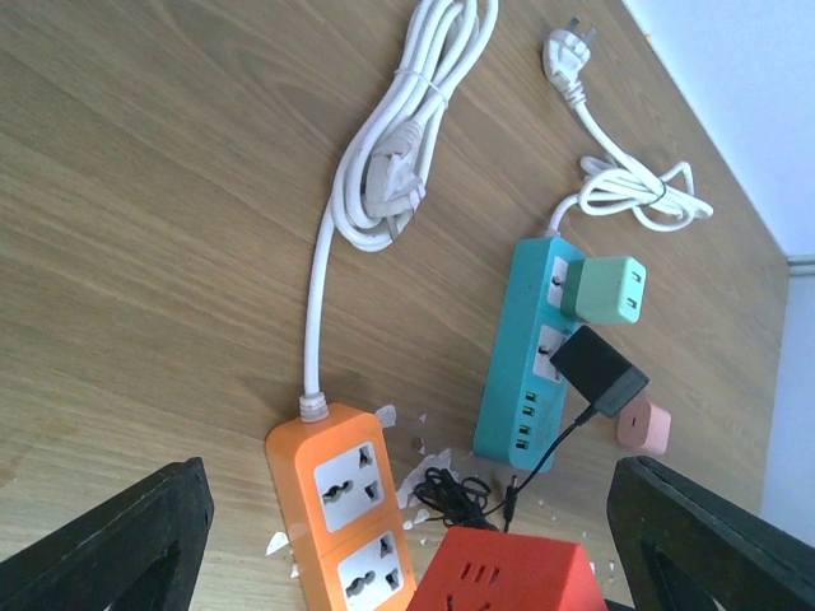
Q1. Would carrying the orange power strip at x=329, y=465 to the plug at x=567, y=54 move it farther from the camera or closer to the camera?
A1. Farther

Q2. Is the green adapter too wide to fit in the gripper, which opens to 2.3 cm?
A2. Yes

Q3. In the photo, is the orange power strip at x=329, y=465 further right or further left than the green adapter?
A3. Left

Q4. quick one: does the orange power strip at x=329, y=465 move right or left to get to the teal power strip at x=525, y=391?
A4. Right

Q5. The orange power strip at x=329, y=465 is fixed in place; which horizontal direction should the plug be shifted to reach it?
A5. Left

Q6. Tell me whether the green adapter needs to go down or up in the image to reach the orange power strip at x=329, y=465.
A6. Down

